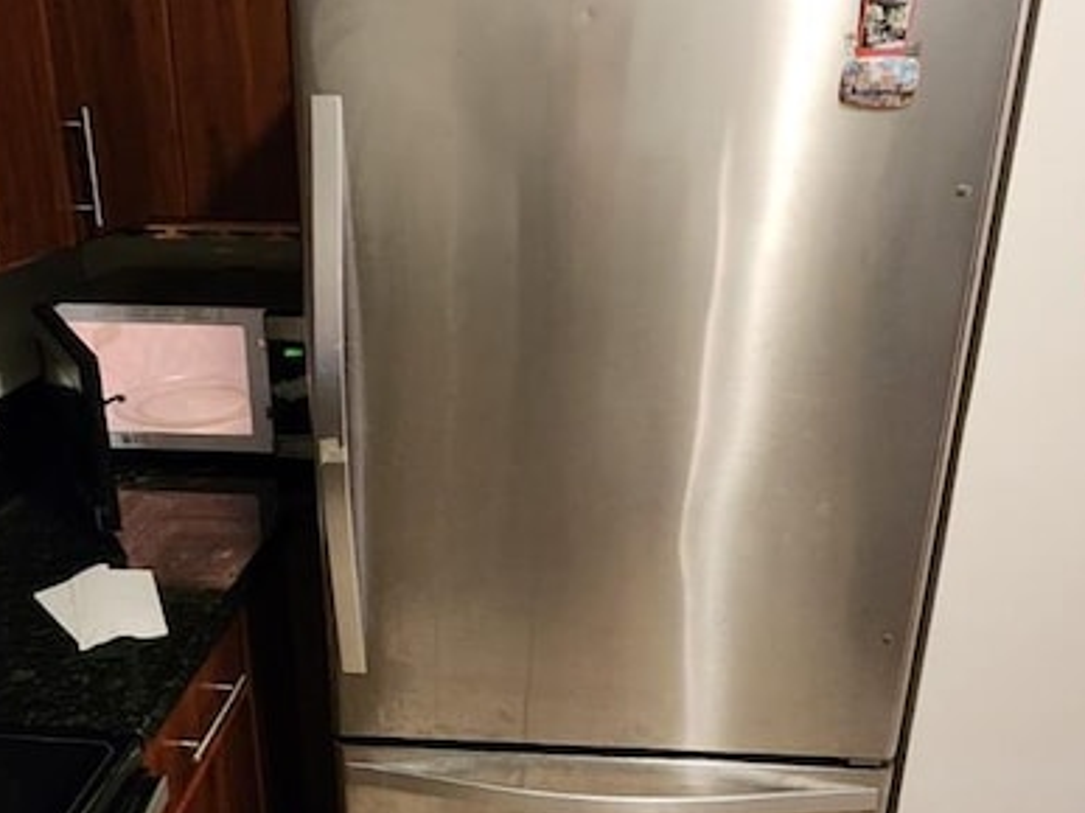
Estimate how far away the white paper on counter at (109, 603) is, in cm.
131.2
